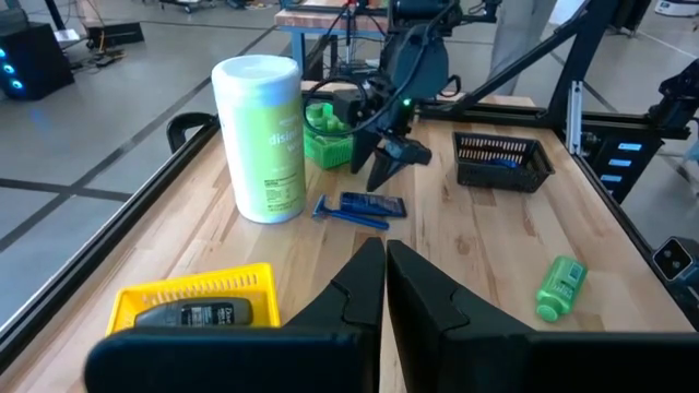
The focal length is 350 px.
Prompt: Find the real distance, not the image one, between the spot at (198, 93) and the spot at (105, 271). [meters]
Response: 3.1

Prompt: How much farther off is the spot at (198, 93) than the spot at (679, 154) in meters?
Response: 0.6

Prompt: Depth to the spot at (105, 271), please. [meters]
Response: 0.4

Prompt: Guess how far the spot at (678, 201) is from the lens. [meters]
Response: 2.1

Prompt: What's the distance to the spot at (578, 235) from the camera position in meters?
Response: 0.5

